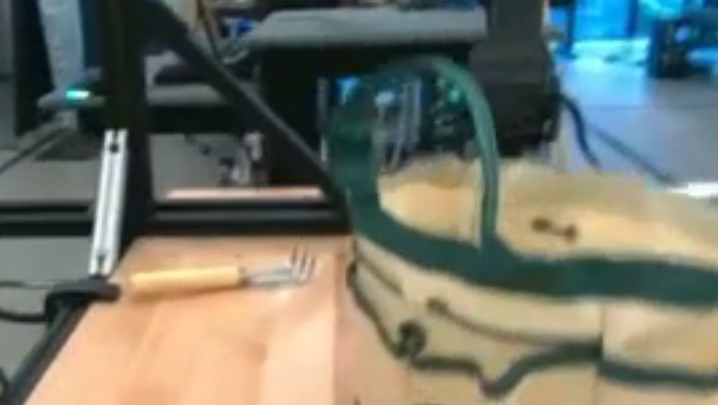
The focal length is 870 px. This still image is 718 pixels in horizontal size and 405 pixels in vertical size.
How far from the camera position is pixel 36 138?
17.211 ft

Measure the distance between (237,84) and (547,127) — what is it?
284 mm

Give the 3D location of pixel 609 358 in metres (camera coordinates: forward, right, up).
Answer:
(0.356, 0.093, -0.060)

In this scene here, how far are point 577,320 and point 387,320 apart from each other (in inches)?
3.61

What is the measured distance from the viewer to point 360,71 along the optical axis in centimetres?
129.7

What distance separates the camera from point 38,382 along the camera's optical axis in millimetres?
543

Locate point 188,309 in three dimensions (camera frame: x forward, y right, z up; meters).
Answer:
(0.669, -0.133, -0.083)

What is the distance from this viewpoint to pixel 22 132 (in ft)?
17.833

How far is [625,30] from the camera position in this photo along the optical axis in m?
6.067

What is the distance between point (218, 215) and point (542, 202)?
0.439 metres

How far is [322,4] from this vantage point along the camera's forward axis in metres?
3.747

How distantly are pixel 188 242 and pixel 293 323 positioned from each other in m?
0.227

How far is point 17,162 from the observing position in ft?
14.900

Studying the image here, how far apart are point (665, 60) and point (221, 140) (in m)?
5.115

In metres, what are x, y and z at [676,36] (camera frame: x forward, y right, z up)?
(6.070, 1.894, 1.000)

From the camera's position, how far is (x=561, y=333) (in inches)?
14.12

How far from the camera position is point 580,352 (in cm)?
35.8
